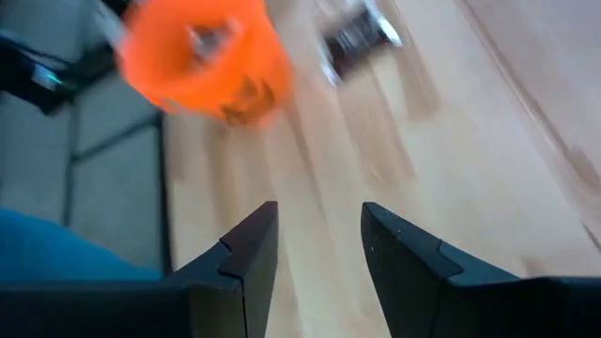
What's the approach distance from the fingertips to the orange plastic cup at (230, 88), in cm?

The approach depth from the fingertips to the orange plastic cup at (230, 88) is about 17.5 cm.

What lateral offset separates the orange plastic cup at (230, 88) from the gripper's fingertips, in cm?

The lateral shift required before the jaws line up with the orange plastic cup at (230, 88) is 7.0 cm left.

